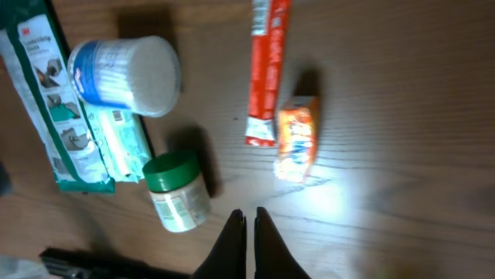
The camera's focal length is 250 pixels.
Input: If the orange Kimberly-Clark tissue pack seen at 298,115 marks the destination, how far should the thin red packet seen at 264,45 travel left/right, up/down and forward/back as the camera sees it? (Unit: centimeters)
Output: 2.7cm right, 6.9cm down, 2.6cm back
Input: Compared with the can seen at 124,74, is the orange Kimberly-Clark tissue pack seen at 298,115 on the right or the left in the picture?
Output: Right
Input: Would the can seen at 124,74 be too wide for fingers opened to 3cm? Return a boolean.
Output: True
